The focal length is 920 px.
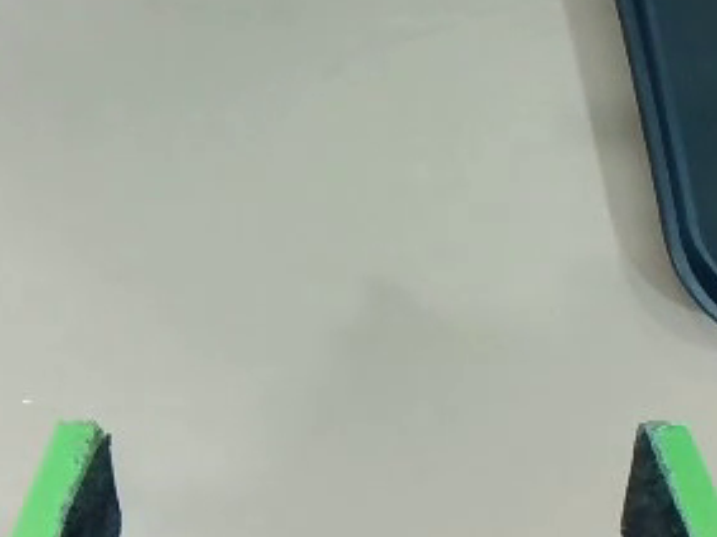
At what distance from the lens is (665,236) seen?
11.64 inches

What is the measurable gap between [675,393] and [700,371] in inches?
0.50

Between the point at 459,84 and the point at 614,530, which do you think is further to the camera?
the point at 614,530

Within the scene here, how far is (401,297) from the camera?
11.81 inches

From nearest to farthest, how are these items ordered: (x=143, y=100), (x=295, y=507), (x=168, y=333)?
(x=143, y=100), (x=168, y=333), (x=295, y=507)

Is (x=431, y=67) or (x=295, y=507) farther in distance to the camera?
(x=295, y=507)

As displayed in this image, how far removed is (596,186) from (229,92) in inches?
4.90

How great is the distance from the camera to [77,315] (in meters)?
0.29

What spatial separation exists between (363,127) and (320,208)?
0.095 ft

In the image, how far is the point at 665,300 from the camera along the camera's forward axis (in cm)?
31.3

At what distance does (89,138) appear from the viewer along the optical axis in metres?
0.28

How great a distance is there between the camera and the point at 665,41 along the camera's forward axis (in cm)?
28.3

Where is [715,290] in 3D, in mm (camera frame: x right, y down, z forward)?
(124, 9, 302)

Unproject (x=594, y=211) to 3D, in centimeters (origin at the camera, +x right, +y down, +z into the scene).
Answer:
(7.9, -1.9, 30.0)

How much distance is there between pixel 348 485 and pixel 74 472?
8.23 inches

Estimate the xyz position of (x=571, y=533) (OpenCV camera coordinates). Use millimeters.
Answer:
(80, 102, 334)

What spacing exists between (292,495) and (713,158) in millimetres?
187

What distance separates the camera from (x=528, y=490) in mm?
326

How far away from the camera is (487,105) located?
28.7 centimetres

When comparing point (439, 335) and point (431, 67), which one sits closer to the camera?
point (431, 67)

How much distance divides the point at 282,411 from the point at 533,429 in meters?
0.09

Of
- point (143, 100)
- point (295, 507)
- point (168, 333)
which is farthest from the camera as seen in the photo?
point (295, 507)

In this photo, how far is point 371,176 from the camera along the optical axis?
11.35 inches
